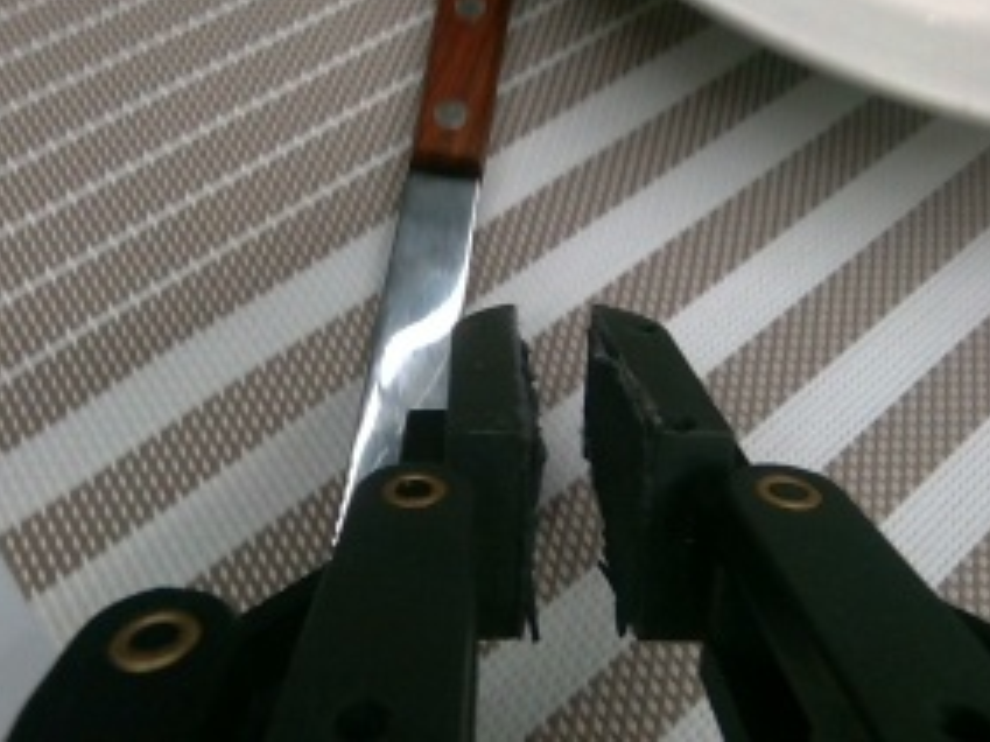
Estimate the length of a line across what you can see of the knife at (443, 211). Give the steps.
Physical size: about 1.3 cm
Edge pixels: (400, 204), (473, 217)
Apparent size = sqrt((473 - 400)^2 + (217 - 204)^2) = 74 px
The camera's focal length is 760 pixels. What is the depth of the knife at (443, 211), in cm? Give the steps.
Depth = focal length * physical size / apparent size = 760 * 1.3 / 74 = 13.4 cm
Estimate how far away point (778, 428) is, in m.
0.123
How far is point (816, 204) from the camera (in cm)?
14.2
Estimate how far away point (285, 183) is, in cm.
14.0
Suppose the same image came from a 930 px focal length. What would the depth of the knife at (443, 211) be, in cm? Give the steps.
Depth = focal length * physical size / apparent size = 930 * 1.3 / 74 = 16.3 cm
